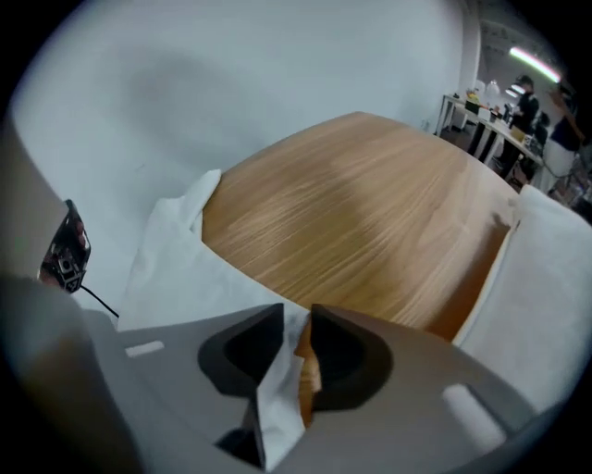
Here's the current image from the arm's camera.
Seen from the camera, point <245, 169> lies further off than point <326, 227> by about 12.6 cm.
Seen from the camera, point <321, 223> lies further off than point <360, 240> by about 2.4 cm.
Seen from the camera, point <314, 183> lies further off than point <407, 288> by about 9.9 cm.
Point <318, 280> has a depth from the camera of 13.9 cm.
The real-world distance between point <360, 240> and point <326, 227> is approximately 4.3 cm.
